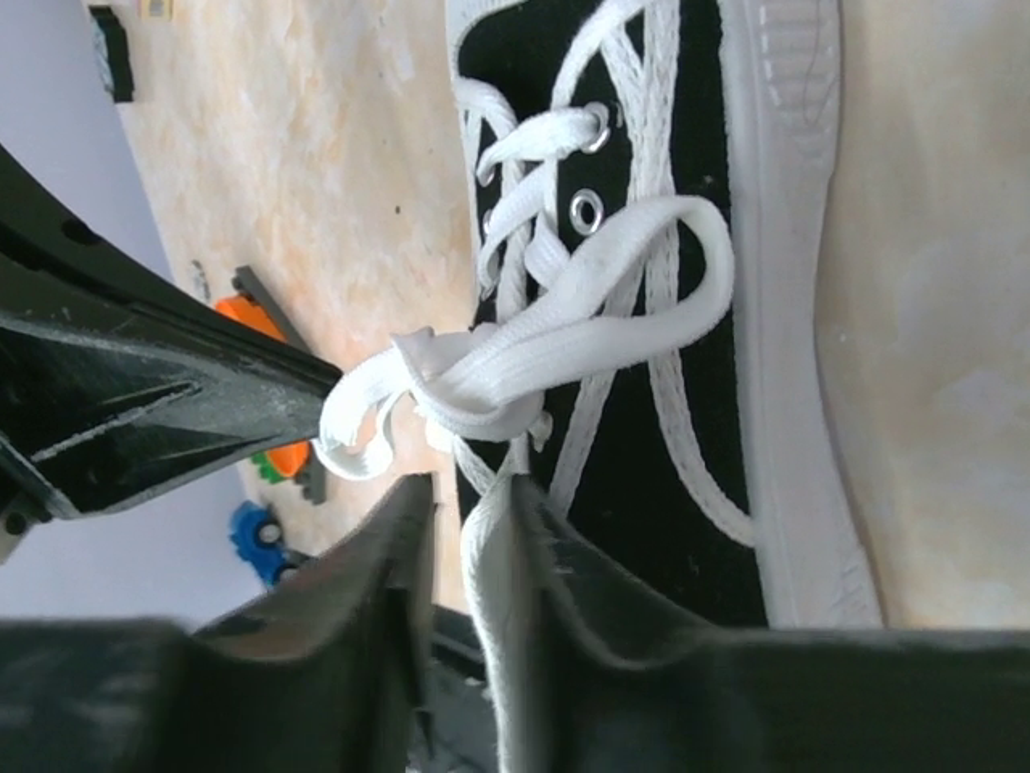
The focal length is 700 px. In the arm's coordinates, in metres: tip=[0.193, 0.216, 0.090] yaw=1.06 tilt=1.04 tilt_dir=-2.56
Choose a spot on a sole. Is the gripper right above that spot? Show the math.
Sole: pixel (782, 33)
Going straight down, the gripper lands at: (499, 475)
Error right in the picture ~ 0.020 m
Error up in the picture ~ 0.088 m
Picture right, in the arm's axes = (cos(yaw), sin(yaw)) = (cos(1.06), sin(1.06)) = (0.489, 0.872)
Picture up, in the arm's axes = (-sin(yaw), cos(yaw)) = (-0.872, 0.489)
Move = error right * picture right + error up * picture up = 0.020 * (0.489, 0.872) + 0.088 * (-0.872, 0.489) = (-0.067, 0.060) m
Goal = tip + move = (0.193, 0.216) + (-0.067, 0.060) = (0.126, 0.276) m
Distance to move = sqrt((-0.067)**2 + 0.060**2) = 0.090 m
Lined up (within 0.02 m)? 0.090 >= 0.02, so no
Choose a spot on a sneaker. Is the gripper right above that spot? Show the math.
Sneaker: pixel (649, 105)
Going straight down, the gripper lands at: (499, 475)
Error right in the picture ~ 0.013 m
Error up in the picture ~ 0.076 m
Picture right, in the arm's axes = (cos(yaw), sin(yaw)) = (cos(1.06), sin(1.06)) = (0.489, 0.872)
Picture up, in the arm's axes = (-sin(yaw), cos(yaw)) = (-0.872, 0.489)
Move = error right * picture right + error up * picture up = 0.013 * (0.489, 0.872) + 0.076 * (-0.872, 0.489) = (-0.060, 0.048) m
Goal = tip + move = (0.193, 0.216) + (-0.060, 0.048) = (0.133, 0.264) m
Distance to move = sqrt((-0.060)**2 + 0.048**2) = 0.077 m
Lined up (within 0.02 m)? 0.077 >= 0.02, so no
